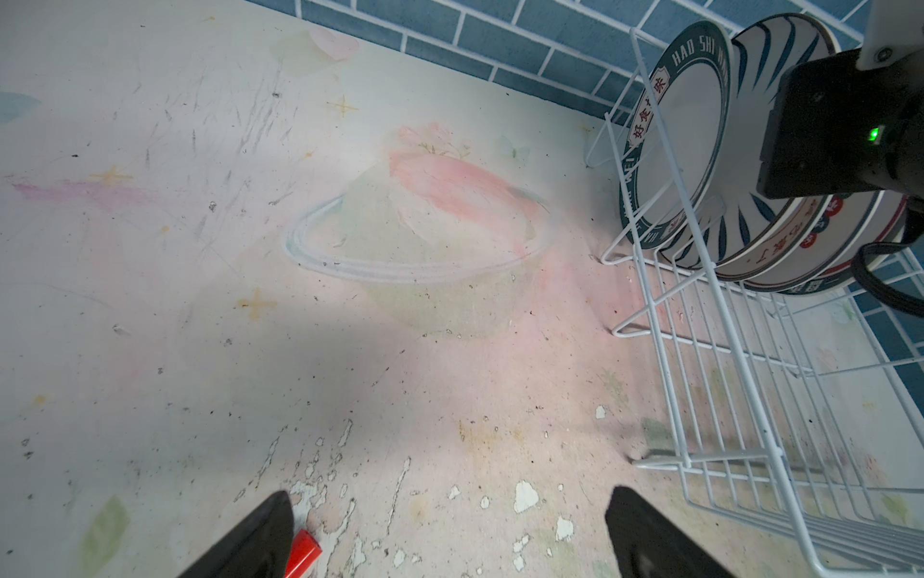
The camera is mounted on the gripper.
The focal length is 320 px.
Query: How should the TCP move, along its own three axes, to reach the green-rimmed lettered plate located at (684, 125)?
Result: right by 21.9 cm, up by 10.1 cm, forward by 27.2 cm
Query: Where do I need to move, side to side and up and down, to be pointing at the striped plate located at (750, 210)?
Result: right by 27.7 cm, up by 3.6 cm
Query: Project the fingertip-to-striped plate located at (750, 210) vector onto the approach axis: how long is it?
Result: around 23.7 cm
